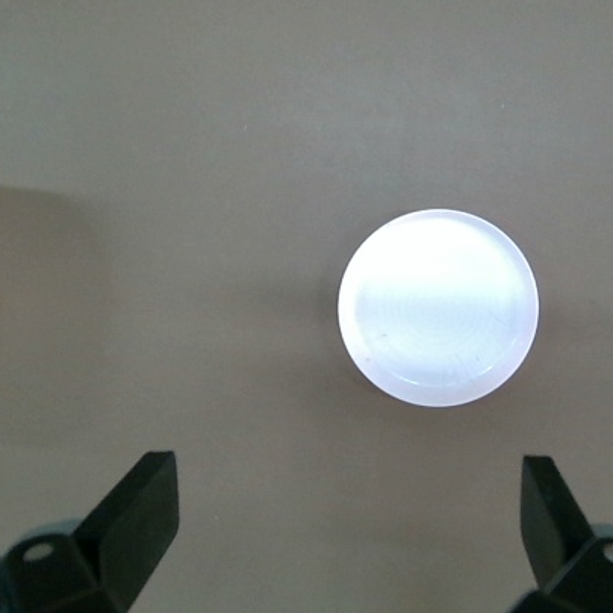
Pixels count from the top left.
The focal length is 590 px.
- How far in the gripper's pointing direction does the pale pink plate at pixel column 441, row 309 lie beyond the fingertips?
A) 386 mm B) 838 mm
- A
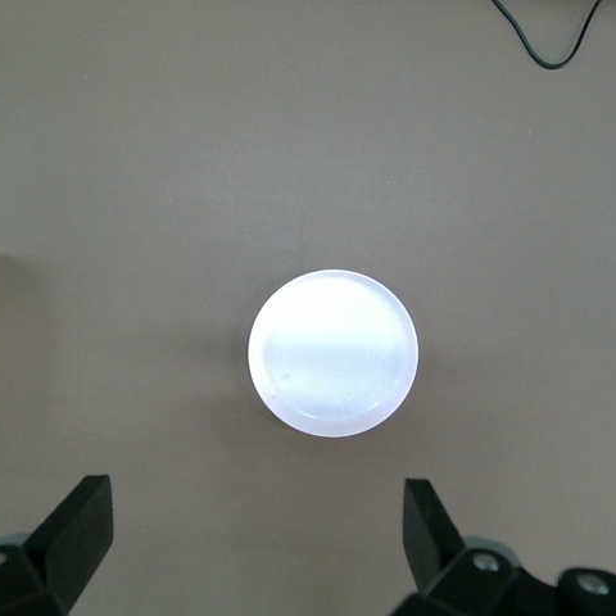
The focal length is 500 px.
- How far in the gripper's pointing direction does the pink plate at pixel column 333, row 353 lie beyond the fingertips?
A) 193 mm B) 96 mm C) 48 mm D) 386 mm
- D
